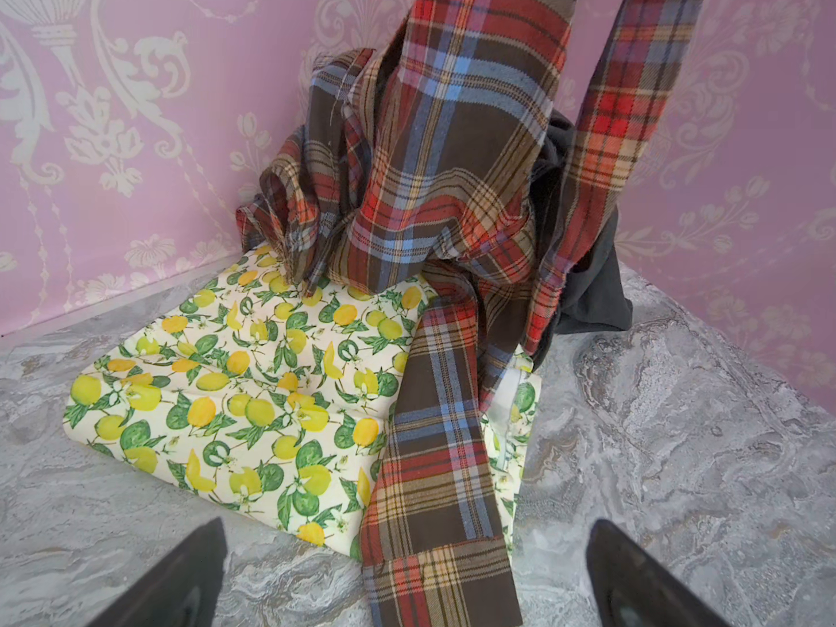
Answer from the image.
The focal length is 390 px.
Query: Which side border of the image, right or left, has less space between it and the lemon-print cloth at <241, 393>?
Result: left
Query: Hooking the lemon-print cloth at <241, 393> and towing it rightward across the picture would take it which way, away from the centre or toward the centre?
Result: toward the centre
